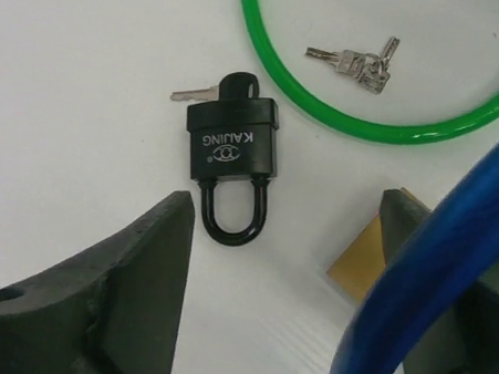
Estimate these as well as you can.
Question: Quick one: is the small black padlock under 0.9 inches wide? Write 1 for yes and 0 for no.
Answer: 0

Question: How long would the small black padlock be if I held it up to a ruler? In inches, please. Roughly is fine. Digits only.
Answer: 4

